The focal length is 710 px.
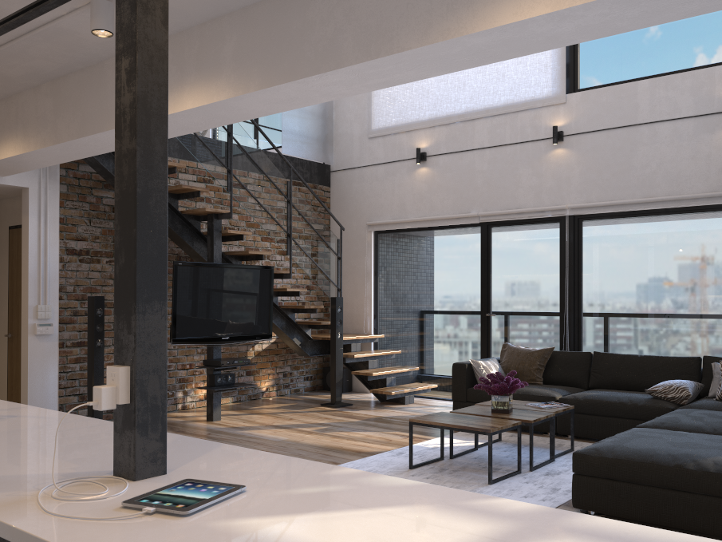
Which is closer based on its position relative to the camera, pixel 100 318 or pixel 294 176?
pixel 100 318

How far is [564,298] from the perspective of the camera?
23.9 feet

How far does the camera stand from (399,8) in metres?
3.03

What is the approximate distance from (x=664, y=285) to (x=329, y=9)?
187 inches

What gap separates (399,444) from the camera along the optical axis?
571 centimetres

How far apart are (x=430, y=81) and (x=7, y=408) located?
649 centimetres

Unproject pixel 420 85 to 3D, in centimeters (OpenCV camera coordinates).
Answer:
(72, -221, 850)

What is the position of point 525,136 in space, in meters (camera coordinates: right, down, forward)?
(1.77, -1.44, 7.60)

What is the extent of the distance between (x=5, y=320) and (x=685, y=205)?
6.86 metres

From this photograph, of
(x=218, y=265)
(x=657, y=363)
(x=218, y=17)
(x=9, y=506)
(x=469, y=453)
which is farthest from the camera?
(x=218, y=265)

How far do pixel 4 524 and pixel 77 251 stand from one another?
5.56 m

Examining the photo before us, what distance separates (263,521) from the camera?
148 cm

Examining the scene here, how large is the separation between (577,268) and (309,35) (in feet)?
15.5

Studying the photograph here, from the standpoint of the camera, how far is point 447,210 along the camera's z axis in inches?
323

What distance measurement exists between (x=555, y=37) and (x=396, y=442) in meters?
3.79

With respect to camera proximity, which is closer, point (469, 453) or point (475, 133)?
point (469, 453)

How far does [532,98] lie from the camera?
7.56m

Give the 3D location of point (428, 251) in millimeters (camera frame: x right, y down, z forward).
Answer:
(801, -237, 8443)

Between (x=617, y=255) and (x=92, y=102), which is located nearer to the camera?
(x=92, y=102)

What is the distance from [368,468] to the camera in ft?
16.0

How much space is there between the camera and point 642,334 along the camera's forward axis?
6.81m

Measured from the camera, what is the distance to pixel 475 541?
135cm

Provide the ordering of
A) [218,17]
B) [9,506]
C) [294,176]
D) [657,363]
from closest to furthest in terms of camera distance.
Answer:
[9,506]
[218,17]
[657,363]
[294,176]
